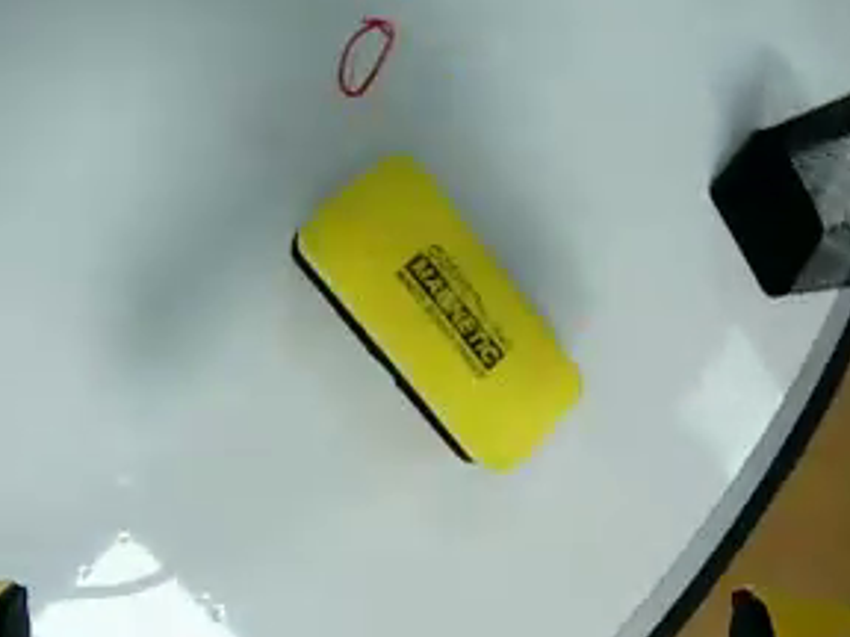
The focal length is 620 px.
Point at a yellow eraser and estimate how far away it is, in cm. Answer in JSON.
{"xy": [388, 249], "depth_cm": 20.1}
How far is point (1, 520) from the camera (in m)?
0.185
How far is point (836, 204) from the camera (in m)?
0.216
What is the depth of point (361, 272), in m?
0.199
